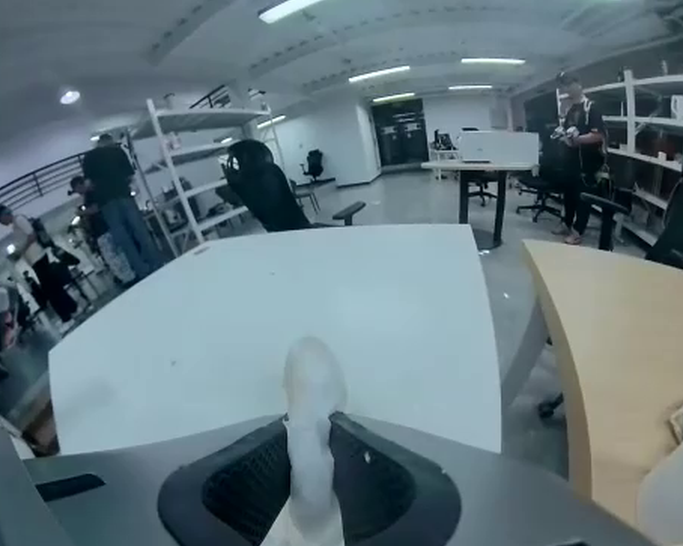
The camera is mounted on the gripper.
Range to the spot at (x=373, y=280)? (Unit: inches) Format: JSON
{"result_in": 11.6}
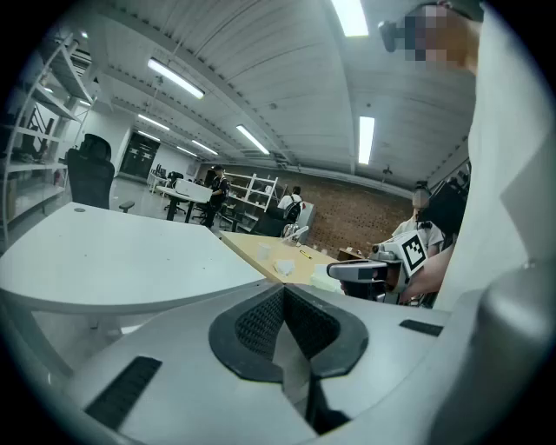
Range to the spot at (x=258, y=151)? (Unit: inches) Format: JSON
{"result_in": 162.0}
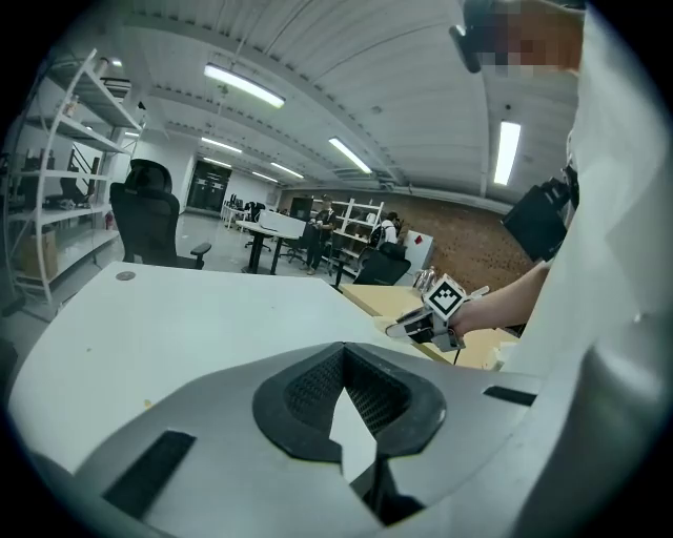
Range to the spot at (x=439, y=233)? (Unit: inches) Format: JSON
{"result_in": 124.0}
